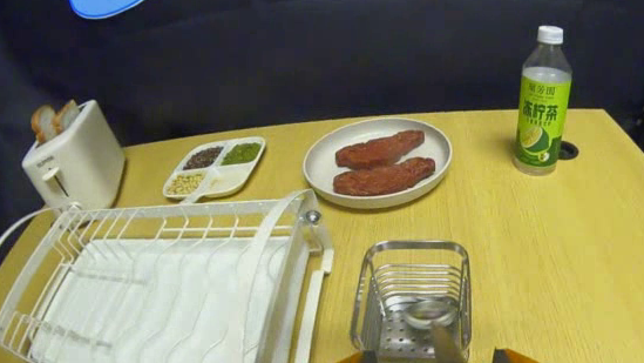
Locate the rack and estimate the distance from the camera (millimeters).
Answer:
(162, 318), 355 millimeters

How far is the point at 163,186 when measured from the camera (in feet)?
2.02

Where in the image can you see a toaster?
[74,160]

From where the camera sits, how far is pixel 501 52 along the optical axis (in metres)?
0.63

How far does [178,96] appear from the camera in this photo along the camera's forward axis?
2.513 ft

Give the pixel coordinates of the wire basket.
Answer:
(409, 293)

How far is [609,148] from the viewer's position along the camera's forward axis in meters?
0.45

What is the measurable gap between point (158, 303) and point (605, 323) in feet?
1.45

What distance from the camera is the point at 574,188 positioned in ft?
1.32

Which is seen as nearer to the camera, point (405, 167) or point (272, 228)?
point (272, 228)

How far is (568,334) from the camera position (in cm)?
24.9

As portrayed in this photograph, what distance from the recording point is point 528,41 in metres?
0.60

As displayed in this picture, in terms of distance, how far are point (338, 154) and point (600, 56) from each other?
1.926 feet

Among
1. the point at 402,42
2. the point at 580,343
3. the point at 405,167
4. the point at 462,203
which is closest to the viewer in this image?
the point at 580,343

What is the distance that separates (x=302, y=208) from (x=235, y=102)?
0.49m

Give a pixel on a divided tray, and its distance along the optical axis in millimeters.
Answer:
[215, 167], 613 millimeters

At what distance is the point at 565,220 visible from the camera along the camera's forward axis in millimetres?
363

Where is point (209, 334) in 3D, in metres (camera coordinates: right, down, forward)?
(-0.115, 0.157, 0.327)

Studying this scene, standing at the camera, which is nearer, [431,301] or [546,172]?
[431,301]

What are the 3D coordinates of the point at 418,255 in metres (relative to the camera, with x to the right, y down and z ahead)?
(0.091, 0.082, 0.356)

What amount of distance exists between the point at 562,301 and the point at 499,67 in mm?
542

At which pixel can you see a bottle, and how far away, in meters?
(544, 103), 0.383 meters
